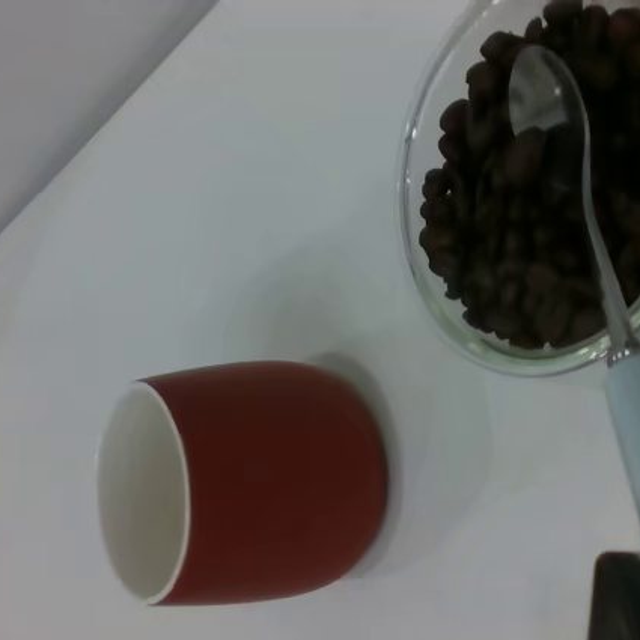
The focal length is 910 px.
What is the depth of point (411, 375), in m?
0.341
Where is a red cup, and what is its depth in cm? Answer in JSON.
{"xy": [241, 475], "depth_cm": 30.6}
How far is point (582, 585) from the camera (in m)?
0.282
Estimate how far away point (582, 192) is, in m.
0.190
